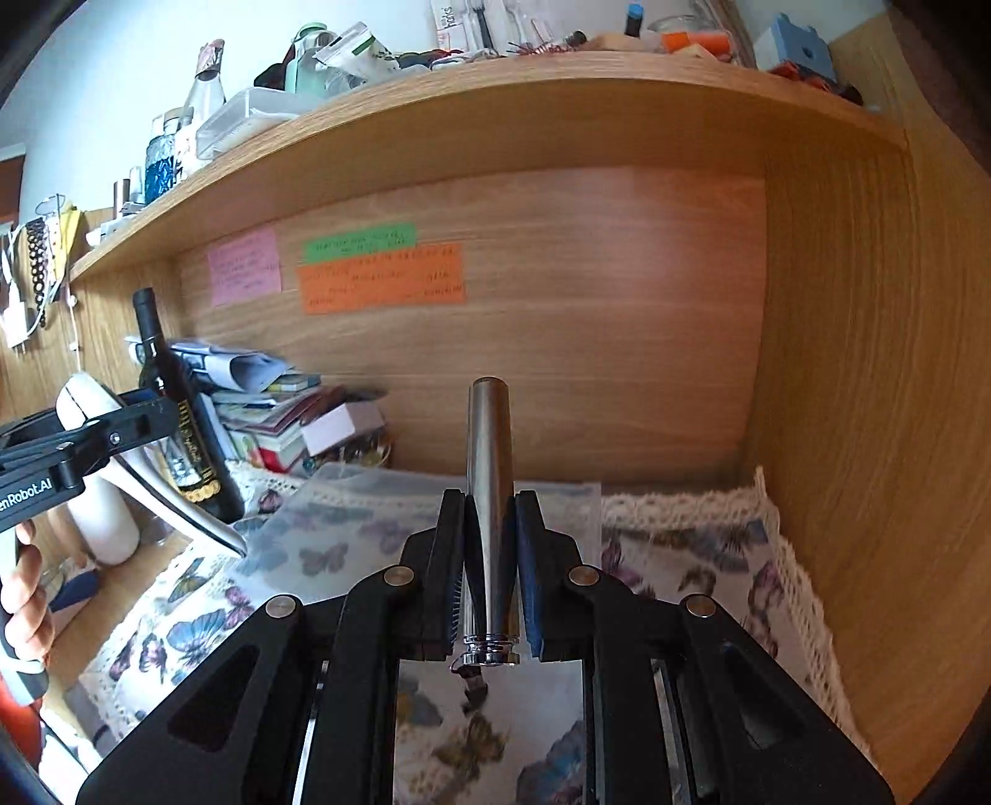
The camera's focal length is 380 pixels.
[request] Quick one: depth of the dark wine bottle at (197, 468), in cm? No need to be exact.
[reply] 33 centimeters.
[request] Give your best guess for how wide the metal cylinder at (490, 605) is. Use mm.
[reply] 14 millimeters.
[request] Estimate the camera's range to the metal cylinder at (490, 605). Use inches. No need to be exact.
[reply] 4 inches.
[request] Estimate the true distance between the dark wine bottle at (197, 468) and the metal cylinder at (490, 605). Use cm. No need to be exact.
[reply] 39 centimeters.
